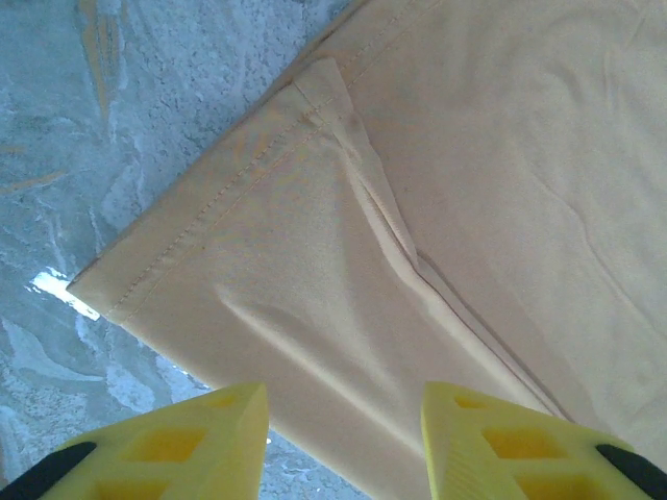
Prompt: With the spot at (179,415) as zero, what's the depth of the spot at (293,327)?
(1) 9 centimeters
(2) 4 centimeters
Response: 1

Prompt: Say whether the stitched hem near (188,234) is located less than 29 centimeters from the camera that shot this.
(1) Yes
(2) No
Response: 1

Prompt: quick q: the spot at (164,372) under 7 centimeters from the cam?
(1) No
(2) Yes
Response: 1

